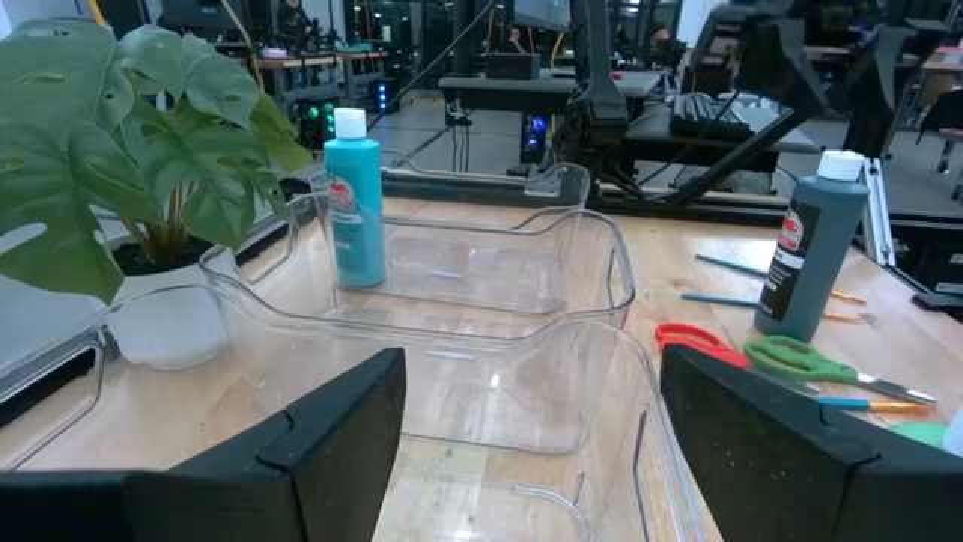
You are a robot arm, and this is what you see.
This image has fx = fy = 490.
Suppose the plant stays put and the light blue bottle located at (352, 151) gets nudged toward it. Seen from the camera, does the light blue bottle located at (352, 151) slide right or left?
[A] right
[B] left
[B] left
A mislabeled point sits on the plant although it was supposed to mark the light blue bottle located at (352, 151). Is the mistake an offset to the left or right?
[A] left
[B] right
[A] left
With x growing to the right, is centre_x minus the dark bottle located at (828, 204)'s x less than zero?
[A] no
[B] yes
[B] yes
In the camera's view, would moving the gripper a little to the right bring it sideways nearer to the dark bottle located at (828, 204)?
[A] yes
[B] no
[A] yes
